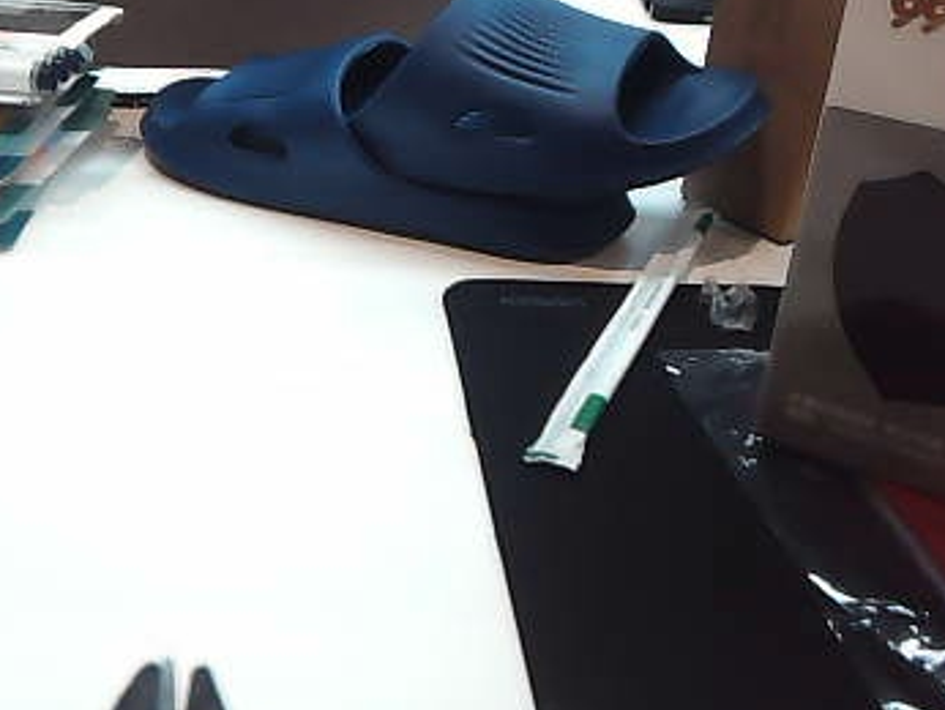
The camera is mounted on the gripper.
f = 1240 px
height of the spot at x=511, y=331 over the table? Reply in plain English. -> It's 0.0 inches up.
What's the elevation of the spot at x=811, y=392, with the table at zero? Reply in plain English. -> It's 1.3 inches up.
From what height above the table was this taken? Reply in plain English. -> It's 10.1 inches up.
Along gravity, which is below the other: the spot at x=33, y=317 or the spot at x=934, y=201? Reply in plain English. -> The spot at x=33, y=317 is lower.
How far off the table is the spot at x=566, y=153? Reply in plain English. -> Its height is 2.1 inches.
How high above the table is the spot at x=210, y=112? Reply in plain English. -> Its height is 1.5 inches.
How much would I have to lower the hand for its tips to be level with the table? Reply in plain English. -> The tips are 7.2 inches up.
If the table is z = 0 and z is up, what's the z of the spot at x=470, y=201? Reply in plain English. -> It's 0.9 inches up.
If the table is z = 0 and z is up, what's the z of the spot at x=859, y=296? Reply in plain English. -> Its height is 2.8 inches.
